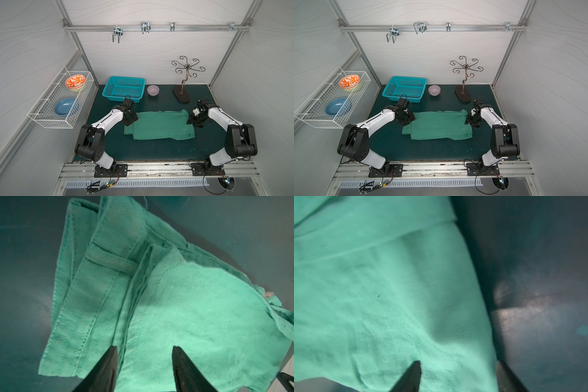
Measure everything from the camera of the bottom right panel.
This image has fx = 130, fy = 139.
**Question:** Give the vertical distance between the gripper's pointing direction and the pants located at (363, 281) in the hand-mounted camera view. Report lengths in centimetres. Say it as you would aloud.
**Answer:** Up by four centimetres.

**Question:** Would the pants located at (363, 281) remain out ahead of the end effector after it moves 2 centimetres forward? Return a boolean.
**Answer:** True

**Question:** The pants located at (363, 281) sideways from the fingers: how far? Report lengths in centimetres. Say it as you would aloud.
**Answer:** Left by eight centimetres.

